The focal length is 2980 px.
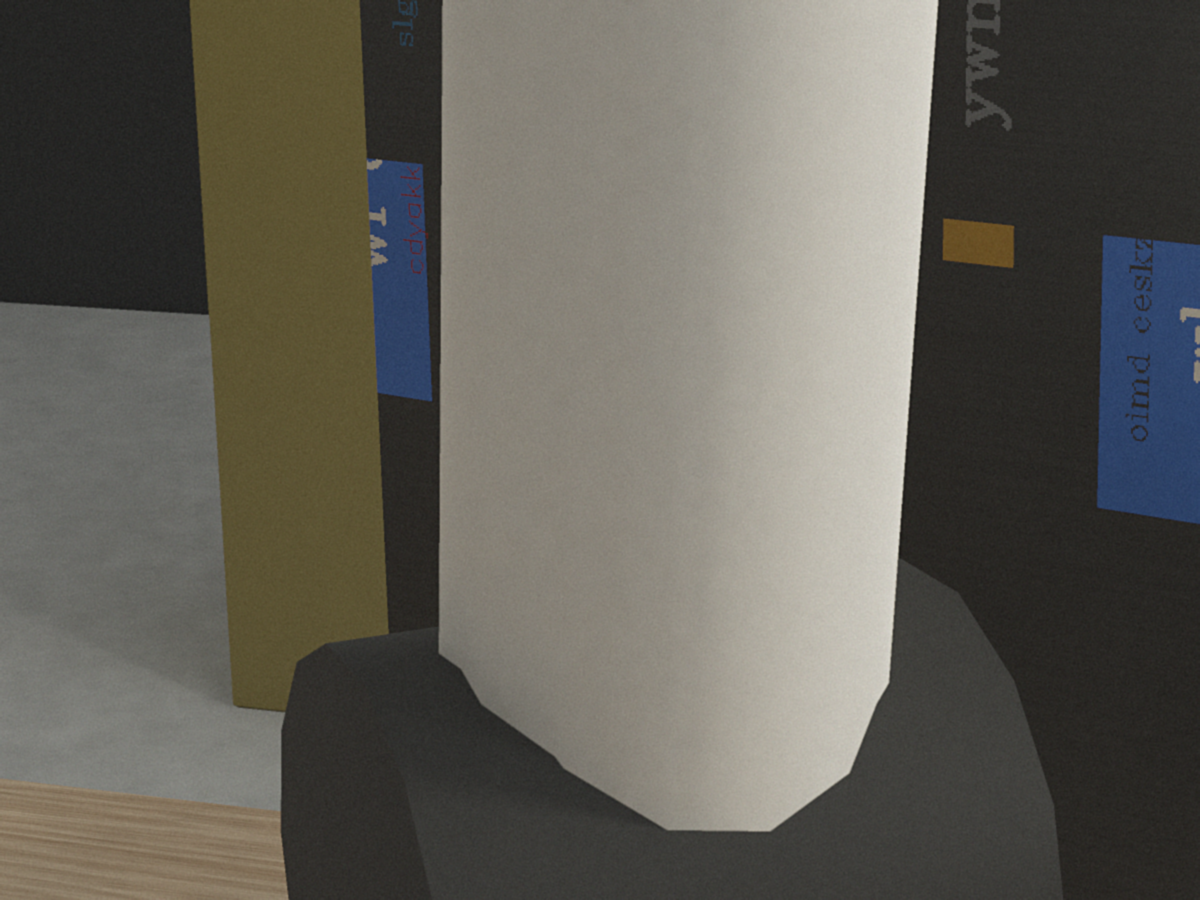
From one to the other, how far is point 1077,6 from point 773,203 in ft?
0.541

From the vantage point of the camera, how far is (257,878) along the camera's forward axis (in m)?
0.756

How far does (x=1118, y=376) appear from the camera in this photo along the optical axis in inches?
20.53

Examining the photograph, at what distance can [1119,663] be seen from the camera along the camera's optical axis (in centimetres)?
53.5

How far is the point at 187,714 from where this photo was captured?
296.4cm

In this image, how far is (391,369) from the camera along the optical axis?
617 millimetres

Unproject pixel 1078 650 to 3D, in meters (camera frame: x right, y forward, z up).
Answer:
(0.087, 0.539, -0.036)

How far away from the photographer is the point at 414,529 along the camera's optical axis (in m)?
0.624

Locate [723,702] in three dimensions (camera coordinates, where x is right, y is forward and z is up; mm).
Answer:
(16, 389, -33)

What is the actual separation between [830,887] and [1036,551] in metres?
0.153

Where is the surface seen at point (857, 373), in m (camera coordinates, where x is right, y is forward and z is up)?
(0.033, 0.380, 0.010)

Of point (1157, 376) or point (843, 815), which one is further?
point (1157, 376)

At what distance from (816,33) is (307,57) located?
2.444 m

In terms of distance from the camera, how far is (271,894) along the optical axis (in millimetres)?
746

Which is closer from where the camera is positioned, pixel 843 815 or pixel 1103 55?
pixel 843 815

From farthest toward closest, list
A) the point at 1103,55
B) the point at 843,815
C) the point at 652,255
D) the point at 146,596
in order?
the point at 146,596 > the point at 1103,55 > the point at 843,815 > the point at 652,255

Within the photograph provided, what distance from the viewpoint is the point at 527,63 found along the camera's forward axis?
1.187 ft

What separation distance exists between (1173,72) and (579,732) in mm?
179

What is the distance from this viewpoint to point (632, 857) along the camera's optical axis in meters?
0.392

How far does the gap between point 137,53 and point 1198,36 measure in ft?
13.788

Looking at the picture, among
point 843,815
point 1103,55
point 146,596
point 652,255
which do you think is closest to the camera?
point 652,255

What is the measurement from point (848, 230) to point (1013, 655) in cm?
19.4
